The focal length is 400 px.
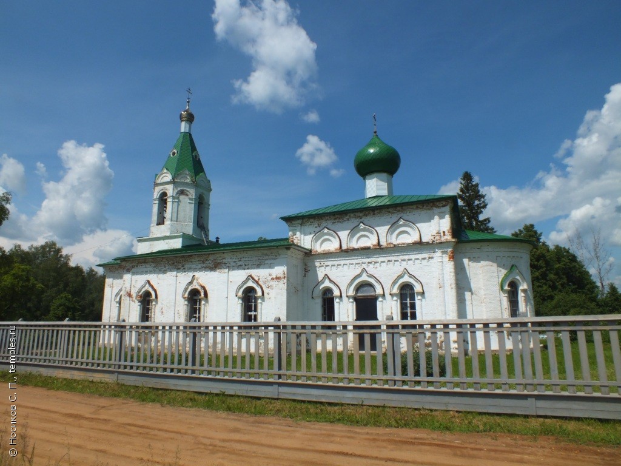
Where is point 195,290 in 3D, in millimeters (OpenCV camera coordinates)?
(-4932, 2486, 17219)

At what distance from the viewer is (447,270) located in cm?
1399

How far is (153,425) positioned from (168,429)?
0.34 meters

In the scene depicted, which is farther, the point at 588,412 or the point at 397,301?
the point at 397,301

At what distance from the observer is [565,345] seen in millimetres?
5363

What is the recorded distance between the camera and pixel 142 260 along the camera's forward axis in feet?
60.6

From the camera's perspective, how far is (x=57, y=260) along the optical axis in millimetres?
45219

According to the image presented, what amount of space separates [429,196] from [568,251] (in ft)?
73.1

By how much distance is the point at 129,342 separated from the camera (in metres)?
8.28

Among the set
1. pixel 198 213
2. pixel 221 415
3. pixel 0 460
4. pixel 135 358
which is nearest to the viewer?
pixel 0 460

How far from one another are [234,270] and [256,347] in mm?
9476

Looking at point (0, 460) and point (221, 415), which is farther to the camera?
point (221, 415)

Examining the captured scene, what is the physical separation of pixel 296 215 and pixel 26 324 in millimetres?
9918

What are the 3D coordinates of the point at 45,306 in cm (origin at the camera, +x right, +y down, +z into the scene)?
(-2699, 745, 4091)

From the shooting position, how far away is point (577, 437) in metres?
4.60

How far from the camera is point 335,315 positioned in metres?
15.5

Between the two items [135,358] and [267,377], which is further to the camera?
[135,358]

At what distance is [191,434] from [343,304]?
35.3ft

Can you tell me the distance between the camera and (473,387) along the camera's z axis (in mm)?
5754

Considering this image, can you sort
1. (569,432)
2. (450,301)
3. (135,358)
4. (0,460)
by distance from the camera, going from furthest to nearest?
(450,301) > (135,358) > (569,432) > (0,460)

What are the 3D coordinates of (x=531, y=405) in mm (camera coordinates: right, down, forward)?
(2992, 2335, 5430)

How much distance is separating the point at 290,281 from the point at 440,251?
18.6 ft

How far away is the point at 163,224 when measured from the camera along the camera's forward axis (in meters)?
20.8
